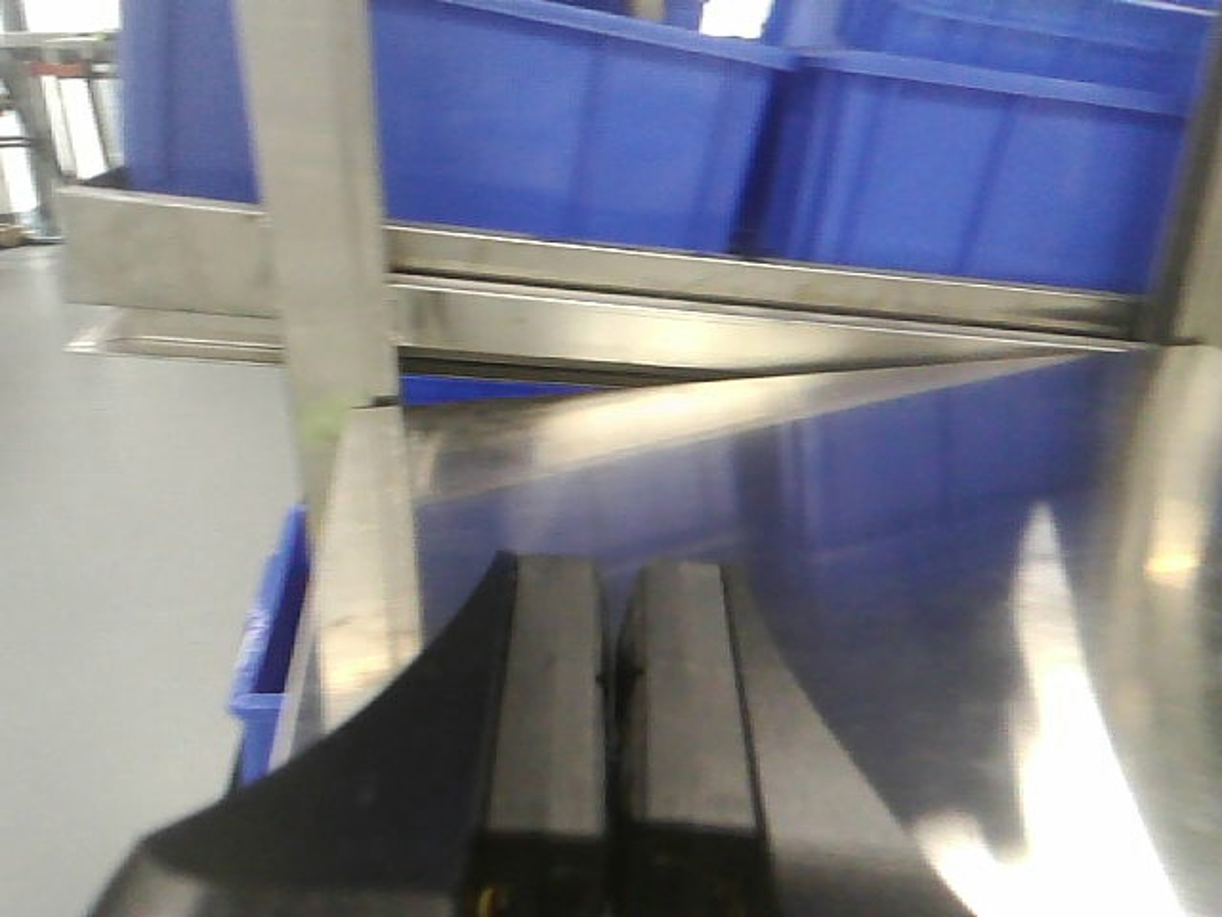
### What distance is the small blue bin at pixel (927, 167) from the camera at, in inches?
27.2 inches

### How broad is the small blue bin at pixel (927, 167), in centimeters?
14.5 centimeters

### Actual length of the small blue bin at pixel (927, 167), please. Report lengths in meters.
0.298 meters

